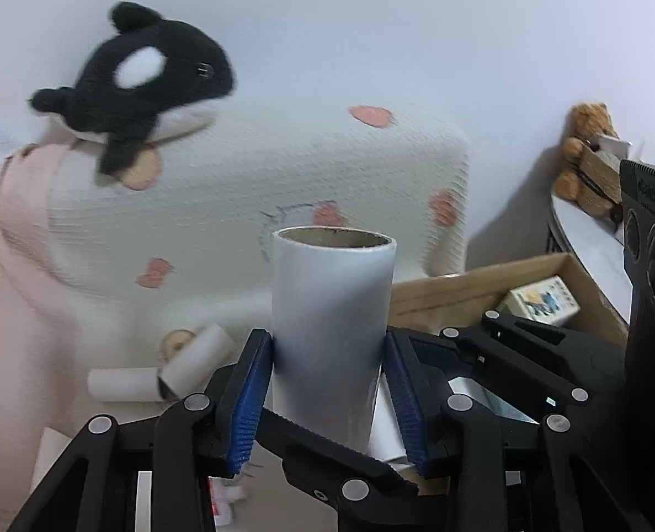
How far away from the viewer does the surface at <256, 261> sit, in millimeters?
Around 419 millimeters.
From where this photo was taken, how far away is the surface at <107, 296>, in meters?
Close to 0.379 meters.
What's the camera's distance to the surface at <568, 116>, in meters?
The depth is 0.563 meters.
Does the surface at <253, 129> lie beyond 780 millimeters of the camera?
No.
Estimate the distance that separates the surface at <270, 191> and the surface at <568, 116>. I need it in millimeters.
roughly 690 millimeters
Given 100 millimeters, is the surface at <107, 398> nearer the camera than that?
No.
